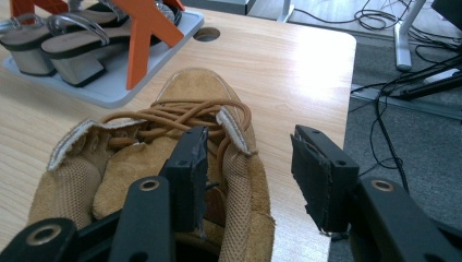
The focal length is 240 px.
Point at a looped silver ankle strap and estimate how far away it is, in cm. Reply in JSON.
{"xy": [55, 24], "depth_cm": 32.5}
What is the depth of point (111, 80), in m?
0.34
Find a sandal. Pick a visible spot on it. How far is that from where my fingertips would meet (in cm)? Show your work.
Where the fingertips would meet: pixel (249, 144), depth ≈ 11.2 cm
Sandal: pixel (72, 49), depth ≈ 29.9 cm
Forward = object depth − fingertip depth = 29.9 − 11.2 = 18.7 cm
Right of the fingertips ≈ -21.0 cm
Down from the fingertips ≈ -10.9 cm
Distance = √(forward² + right² + down²) = √(18.7² + (-21.0)² + (-10.9)²) = 30.2 cm
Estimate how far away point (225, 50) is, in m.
0.39
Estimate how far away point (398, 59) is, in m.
1.32
